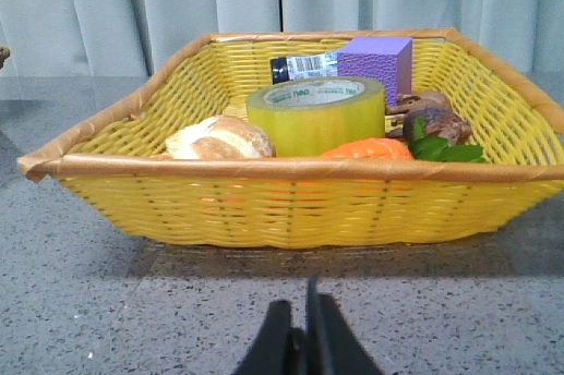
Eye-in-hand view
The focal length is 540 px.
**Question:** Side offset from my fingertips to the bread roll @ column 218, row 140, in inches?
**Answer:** Maybe 2.0 in left.

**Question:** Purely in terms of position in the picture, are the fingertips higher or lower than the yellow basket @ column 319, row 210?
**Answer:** The fingertips are lower in the picture.

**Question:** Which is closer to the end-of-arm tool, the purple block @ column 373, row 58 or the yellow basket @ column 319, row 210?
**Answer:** The yellow basket is nearest.

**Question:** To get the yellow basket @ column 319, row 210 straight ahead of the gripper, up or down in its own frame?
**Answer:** It's down in the gripper's frame.

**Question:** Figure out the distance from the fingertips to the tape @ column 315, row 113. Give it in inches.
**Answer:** The gap is 10.9 in.

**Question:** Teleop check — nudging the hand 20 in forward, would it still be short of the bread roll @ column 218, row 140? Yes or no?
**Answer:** no

